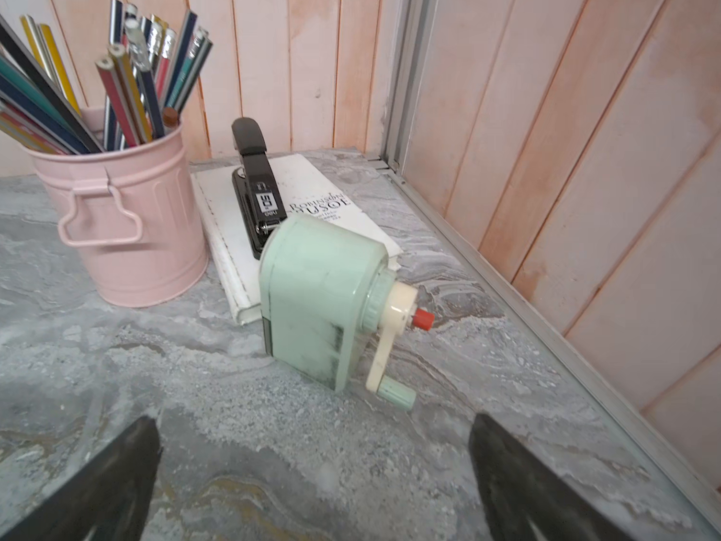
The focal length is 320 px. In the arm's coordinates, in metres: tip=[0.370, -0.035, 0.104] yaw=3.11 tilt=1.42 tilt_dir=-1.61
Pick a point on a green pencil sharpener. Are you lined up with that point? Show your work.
Green pencil sharpener: at (317, 300)
Where the gripper would land if lowered vertically: below the image
Error right in the image ~ -0.001 m
Error up in the image ~ 0.072 m
Image right, in the arm's axes = (cos(yaw), sin(yaw)) = (cos(3.11), sin(3.11)) = (-1.000, 0.032)
Image up, in the arm's axes = (-sin(yaw), cos(yaw)) = (-0.032, -1.000)
Move = error right * image right + error up * image up = -0.001 * (-1.000, 0.032) + 0.072 * (-0.032, -1.000) = (-0.001, -0.072) m
New position = tip + move = (0.370, -0.035) + (-0.001, -0.072) = (0.369, -0.107) m
Length of the move = sqrt((-0.001)**2 + (-0.072)**2) = 0.072 m
Lined up (within 0.02 m)? 0.072 >= 0.02, so no
